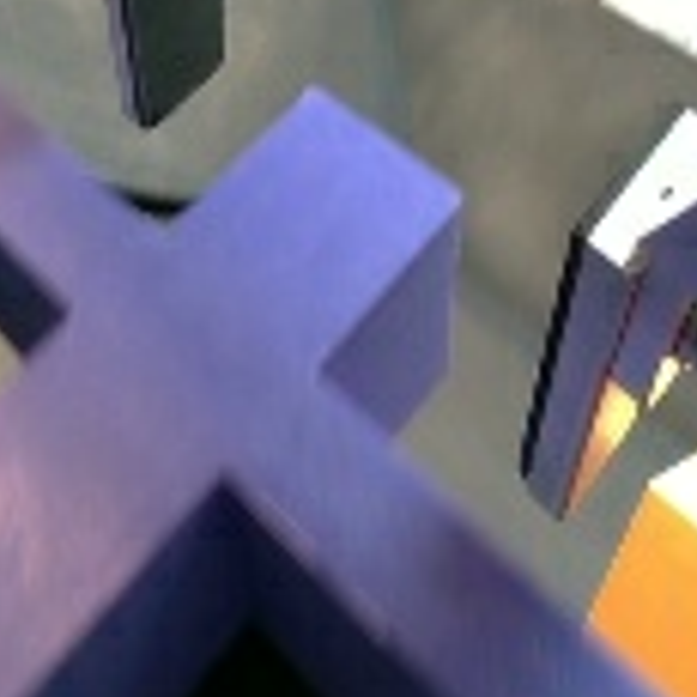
I want to know how far the point at (409, 390) is from the camera. (in m) Reply in plain English.
Answer: Approximately 0.16 m.
what is the distance from camera to the point at (439, 21) minus the distance to the point at (324, 245)
(in m) Reply in plain English.
Answer: 0.47 m farther.
Could you estimate how far the point at (463, 63) is from the camera? (in m) Reply in plain English.
Answer: Somewhere near 0.60 m.
Less than 0.37 m from the camera: is that where the point at (421, 384) is?
Answer: Yes.
Which one's nearer, the point at (463, 409) or the point at (590, 312)? Reply in plain English.
Answer: Looks like the point at (590, 312).
Using depth, how far is the point at (590, 312) from the point at (439, 21)? (in m) Reply in plain English.
Answer: 0.52 m
